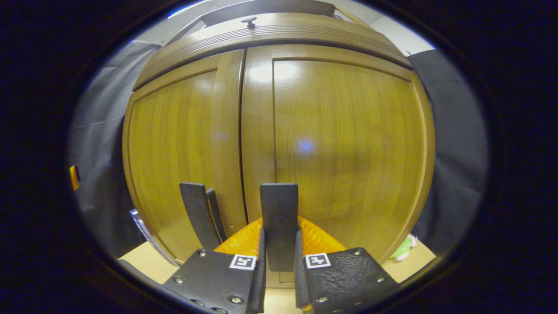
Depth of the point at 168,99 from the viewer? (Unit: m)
Approx. 0.132 metres
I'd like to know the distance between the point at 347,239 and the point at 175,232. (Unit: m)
Approx. 0.271 metres
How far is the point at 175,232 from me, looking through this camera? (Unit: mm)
Approx. 157 millimetres
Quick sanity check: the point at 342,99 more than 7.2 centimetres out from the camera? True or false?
True
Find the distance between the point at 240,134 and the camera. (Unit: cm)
Approx. 13.2 centimetres
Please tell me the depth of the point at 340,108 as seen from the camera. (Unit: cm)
Approx. 12.7 centimetres
